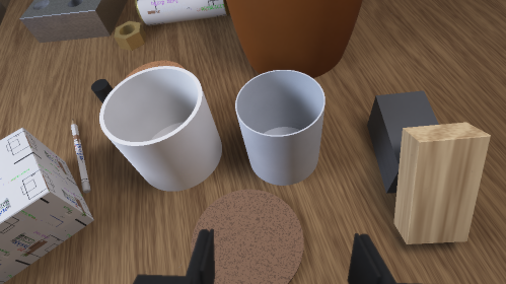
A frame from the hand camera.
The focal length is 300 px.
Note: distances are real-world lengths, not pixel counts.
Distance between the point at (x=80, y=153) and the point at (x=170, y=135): 16.7 centimeters
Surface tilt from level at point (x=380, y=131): 90°
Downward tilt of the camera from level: 54°
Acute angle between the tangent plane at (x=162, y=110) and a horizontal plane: 90°
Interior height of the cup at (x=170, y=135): 7.9 centimeters
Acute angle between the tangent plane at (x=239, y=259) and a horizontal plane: 0°
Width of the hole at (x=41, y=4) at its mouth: 2.6 centimeters
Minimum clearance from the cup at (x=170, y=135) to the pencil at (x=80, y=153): 5.5 centimeters
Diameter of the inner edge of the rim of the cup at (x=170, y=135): 8.6 centimeters
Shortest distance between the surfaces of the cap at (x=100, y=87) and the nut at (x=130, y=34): 8.4 centimeters
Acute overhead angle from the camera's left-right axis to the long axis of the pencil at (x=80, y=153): 63°
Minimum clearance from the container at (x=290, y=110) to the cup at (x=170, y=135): 3.0 centimeters
